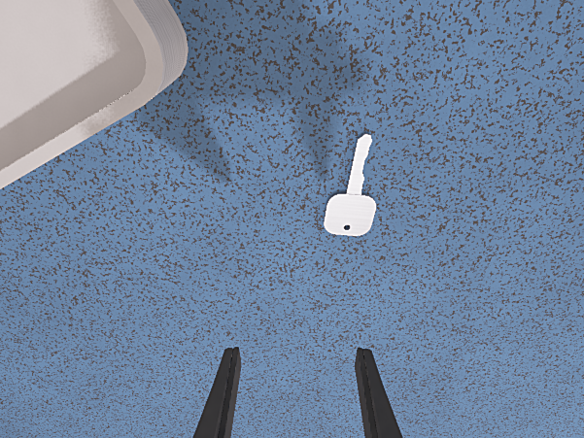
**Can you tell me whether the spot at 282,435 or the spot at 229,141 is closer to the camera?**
spot at 229,141

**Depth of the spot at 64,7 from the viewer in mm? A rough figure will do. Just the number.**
138

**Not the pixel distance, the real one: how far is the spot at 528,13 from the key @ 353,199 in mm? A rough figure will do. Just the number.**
108

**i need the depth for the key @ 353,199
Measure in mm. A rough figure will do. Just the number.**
188

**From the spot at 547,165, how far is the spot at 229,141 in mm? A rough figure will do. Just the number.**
164

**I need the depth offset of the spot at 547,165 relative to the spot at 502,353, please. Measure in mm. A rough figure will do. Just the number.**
-89

